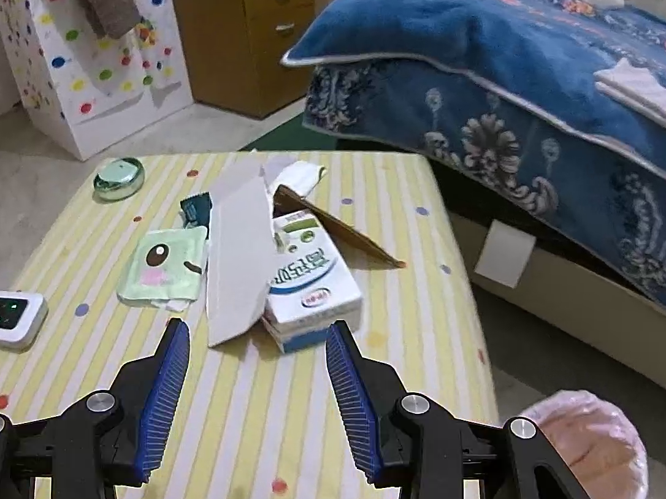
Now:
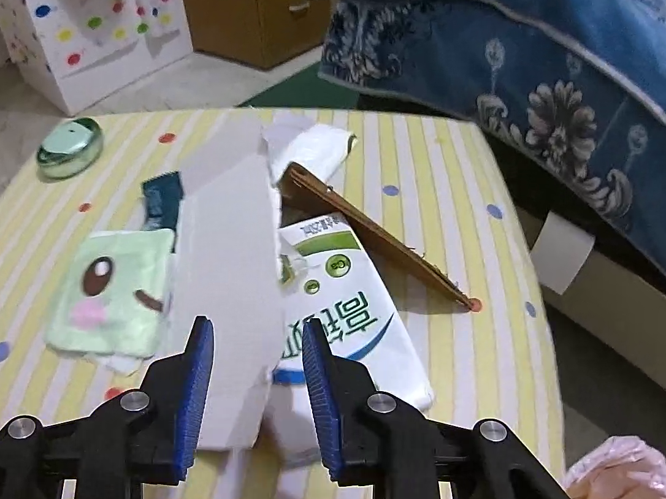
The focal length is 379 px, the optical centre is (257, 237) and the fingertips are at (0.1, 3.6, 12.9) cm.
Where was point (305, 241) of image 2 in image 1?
[288, 225]
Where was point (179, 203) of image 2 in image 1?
[209, 211]
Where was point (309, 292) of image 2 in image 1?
[291, 252]
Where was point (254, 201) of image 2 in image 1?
[258, 202]
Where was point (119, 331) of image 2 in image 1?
[174, 285]
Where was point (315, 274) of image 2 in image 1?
[294, 242]
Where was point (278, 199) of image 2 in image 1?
[271, 200]
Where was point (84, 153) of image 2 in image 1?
[133, 183]
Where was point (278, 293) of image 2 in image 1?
[273, 254]
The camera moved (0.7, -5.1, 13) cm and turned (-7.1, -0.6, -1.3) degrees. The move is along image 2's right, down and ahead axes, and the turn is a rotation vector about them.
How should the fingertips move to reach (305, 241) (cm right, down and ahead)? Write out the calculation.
In image 1: (288, 225)
Lens distortion: small
Corrected for the turn = (288, 225) rotated by (7.1, 0.6, 1.3) degrees = (293, 178)
Shift in y = 178 − 241 = -63 px
Pixels from centre = 178 − 237 = -59 px
Depth = (focal length × move down − pixels from centre × move ahead) ÷ shift = (379 × (-5.1) − (-59) × 13) ÷ (-63) = (-1932.9 − (-767)) ÷ (-63) = -1165.9 ÷ (-63) = 18.5 cm
Right of the camera = (x − centre x) × depth ÷ focal length = (305 − 257) × 18.5 ÷ 379 = 2.3 cm
Down from the camera = (y − centre y) × depth ÷ focal length = (241 − 237) × 18.5 ÷ 379 = 0.2 cm
Offset = (right, down, depth) − fingertips = (2.3, 0.2, 18.5) − (0.1, 3.6, 12.9) = (2.2, -3.4, 5.6) cm
Between the fingers? no
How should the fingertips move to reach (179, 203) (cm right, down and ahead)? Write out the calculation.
In image 1: (209, 211)
Lens distortion: small
Corrected for the turn = (209, 211) rotated by (7.1, 0.6, 1.3) degrees = (213, 162)
Shift in y = 162 − 203 = -41 px
Pixels from centre = 162 − 237 = -75 px
Depth = (focal length × move down − pixels from centre × move ahead) ÷ shift = (379 × (-5.1) − (-75) × 13) ÷ (-41) = (-1932.9 − (-975)) ÷ (-41) = -957.9 ÷ (-41) = 23.4 cm
Right of the camera = (x − centre x) × depth ÷ focal length = (179 − 257) × 23.4 ÷ 379 = -4.8 cm
Down from the camera = (y − centre y) × depth ÷ focal length = (203 − 237) × 23.4 ÷ 379 = -2.1 cm
Offset = (right, down, depth) − fingertips = (-4.8, -2.1, 23.4) − (0.1, 3.6, 12.9) = (-4.9, -5.7, 10.5) cm
Between the fingers? no
